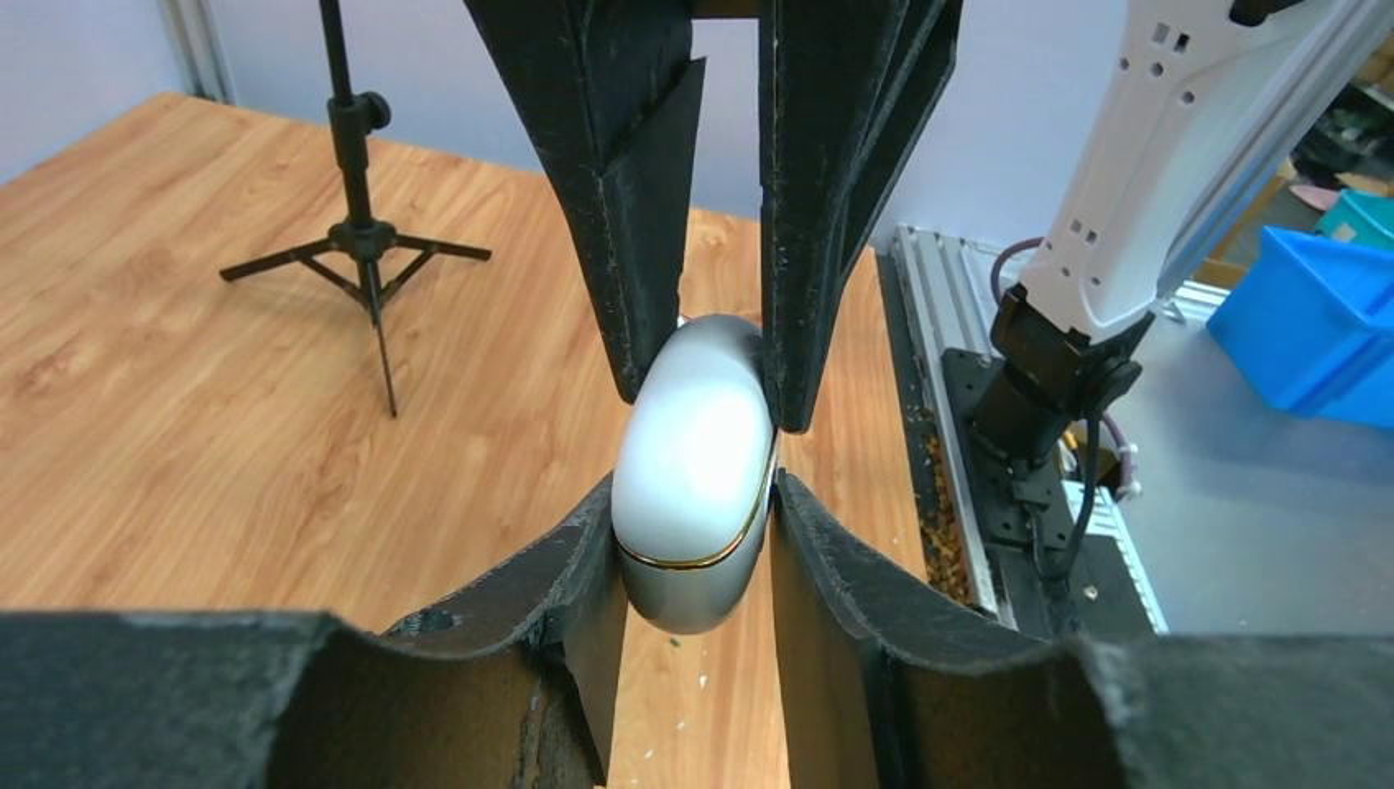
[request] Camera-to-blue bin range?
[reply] 62.1 cm.
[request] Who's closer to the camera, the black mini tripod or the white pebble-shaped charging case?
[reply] The white pebble-shaped charging case.
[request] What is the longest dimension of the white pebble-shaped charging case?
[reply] 5.6 cm.
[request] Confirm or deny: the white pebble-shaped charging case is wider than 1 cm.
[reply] Yes.
